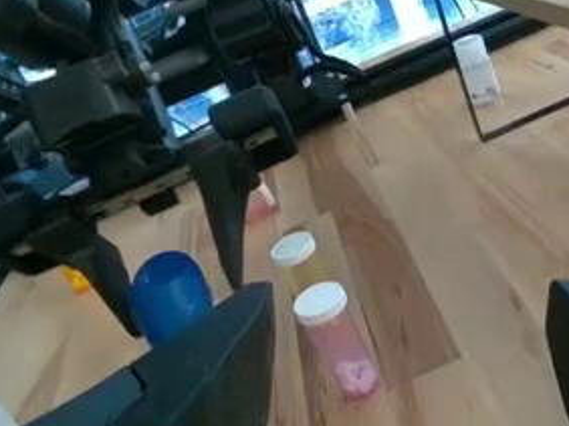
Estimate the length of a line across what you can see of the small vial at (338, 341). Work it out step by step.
Actual size ≈ 6.7 cm
Edges: (311, 286), (366, 396)
Size in pixels = √((366 − 311)² + (396 − 286)²) = 123 px
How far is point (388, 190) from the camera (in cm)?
54.4
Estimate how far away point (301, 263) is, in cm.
38.6
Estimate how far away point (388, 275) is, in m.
0.437
